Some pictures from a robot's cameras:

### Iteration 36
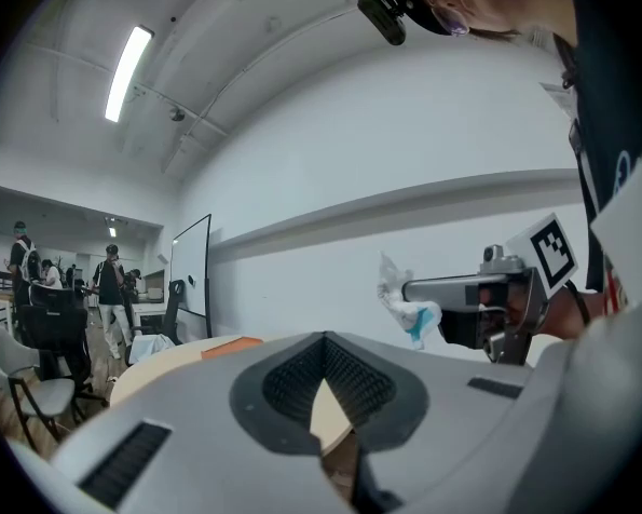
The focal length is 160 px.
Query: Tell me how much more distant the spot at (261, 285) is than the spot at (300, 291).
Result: 19.1 centimeters.
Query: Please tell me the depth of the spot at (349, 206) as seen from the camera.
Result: 87.7 centimeters.
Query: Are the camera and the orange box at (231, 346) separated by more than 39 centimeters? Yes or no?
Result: Yes.

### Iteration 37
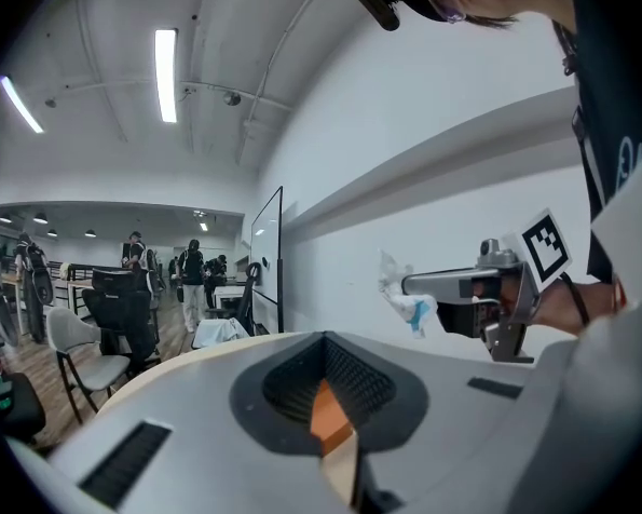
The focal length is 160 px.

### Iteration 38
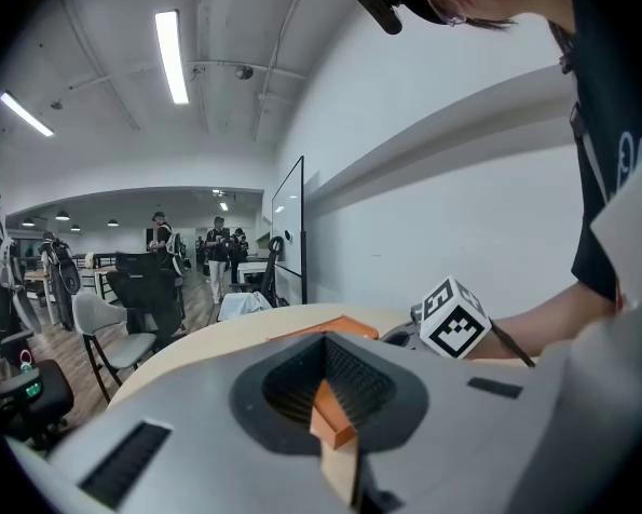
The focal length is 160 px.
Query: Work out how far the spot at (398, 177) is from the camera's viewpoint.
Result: 72.6 centimeters.
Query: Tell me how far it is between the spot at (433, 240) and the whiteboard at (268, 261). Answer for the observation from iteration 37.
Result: 122.5 centimeters.
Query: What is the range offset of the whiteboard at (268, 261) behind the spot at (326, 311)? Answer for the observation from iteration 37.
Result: 23.3 centimeters.
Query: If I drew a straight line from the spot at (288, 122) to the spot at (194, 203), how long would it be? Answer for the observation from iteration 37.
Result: 216.2 centimeters.
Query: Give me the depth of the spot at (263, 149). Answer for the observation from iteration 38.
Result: 283.8 centimeters.
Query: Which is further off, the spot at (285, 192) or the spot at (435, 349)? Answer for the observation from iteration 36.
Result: The spot at (285, 192).
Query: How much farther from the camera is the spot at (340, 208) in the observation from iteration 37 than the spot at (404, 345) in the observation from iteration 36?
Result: 32.3 centimeters.
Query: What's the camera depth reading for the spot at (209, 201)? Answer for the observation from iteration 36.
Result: 165.6 centimeters.
